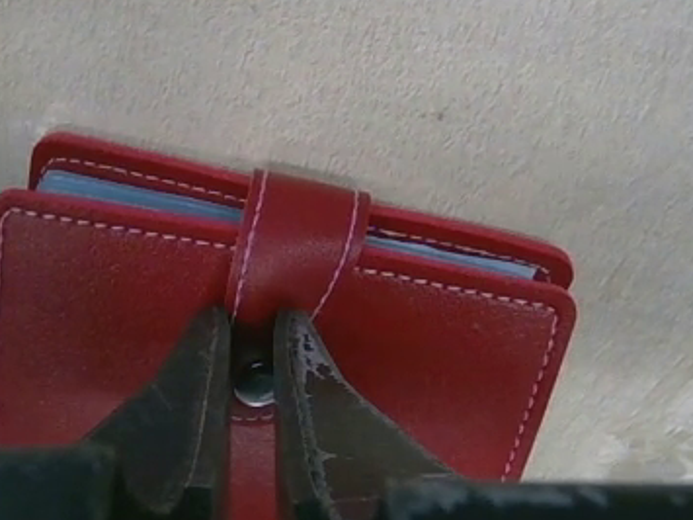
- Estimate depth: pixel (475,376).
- 6.3 inches
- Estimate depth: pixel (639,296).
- 6.9 inches
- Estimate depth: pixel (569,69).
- 6.1 inches
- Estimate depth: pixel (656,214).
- 6.6 inches
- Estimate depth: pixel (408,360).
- 6.2 inches
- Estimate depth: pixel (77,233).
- 5.7 inches
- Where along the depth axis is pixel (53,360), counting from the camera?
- 6.0 inches
